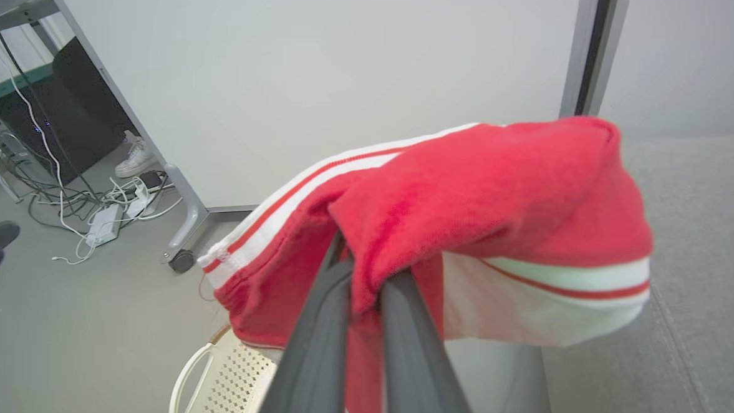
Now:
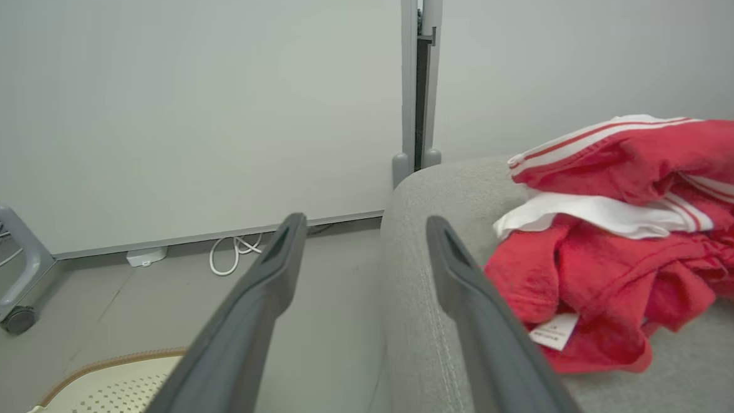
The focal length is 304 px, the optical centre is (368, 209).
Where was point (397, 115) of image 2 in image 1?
[558, 79]
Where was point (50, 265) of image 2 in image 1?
[204, 216]
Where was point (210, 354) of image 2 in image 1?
on the gripper
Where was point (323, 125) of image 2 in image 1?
[467, 92]
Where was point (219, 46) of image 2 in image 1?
[369, 6]
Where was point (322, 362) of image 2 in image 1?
[449, 343]
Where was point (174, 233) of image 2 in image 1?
hidden
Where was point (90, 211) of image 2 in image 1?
[238, 173]
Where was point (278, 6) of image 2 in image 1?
out of view
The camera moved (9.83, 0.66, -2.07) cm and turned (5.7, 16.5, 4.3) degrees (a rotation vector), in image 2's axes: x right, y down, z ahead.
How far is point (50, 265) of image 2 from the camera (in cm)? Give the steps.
Same point in image 1: (204, 216)
Lens distortion: too large to triangulate
Estimated depth: about 75.3 cm
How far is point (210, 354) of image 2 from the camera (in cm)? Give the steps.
Same point in image 1: it moves with the camera, so can't triangulate
Estimated depth: about 6.1 cm
